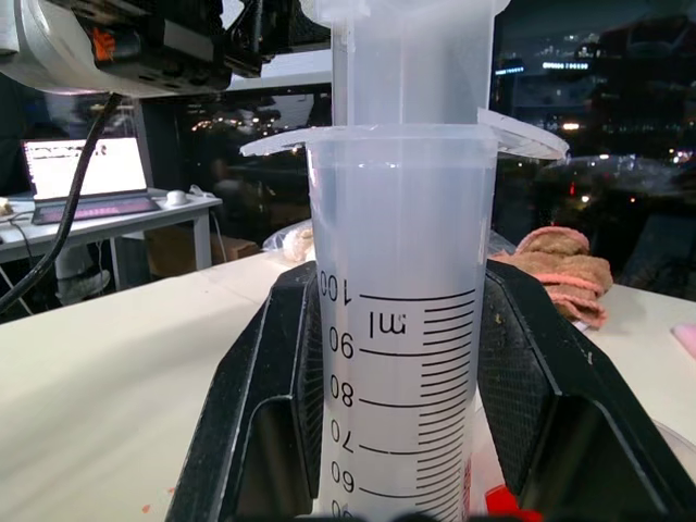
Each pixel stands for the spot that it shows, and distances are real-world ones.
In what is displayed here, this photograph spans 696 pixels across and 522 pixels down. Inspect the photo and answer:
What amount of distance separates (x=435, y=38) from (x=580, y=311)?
497mm

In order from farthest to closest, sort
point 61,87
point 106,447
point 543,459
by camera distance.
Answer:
point 106,447, point 61,87, point 543,459

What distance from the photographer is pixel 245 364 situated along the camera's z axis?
0.213 feet

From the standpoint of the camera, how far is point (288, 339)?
6.7cm

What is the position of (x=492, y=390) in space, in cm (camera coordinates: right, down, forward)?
(2.7, 2.3, 7.8)

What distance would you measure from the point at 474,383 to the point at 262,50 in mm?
151

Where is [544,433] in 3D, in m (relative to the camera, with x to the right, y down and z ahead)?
(0.029, 0.024, 0.061)

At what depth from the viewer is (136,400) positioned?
1.237 feet

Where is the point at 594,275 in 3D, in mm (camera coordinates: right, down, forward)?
(295, 16, 501)

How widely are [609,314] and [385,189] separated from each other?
1.890 ft

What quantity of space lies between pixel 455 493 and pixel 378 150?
0.228ft

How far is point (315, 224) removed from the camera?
0.265 ft

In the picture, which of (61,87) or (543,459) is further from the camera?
(61,87)

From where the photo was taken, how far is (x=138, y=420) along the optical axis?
352 mm

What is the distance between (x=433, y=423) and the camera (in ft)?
0.265

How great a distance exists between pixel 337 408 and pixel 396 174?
0.150ft

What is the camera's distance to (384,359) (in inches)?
3.00

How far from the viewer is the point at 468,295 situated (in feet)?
0.249

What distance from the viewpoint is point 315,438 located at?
6.9 centimetres

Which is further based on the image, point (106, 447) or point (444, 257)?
point (106, 447)

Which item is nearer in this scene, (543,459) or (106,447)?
(543,459)

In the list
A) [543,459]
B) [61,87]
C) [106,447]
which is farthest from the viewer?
[106,447]

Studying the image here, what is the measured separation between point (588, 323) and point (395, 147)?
49.7 cm
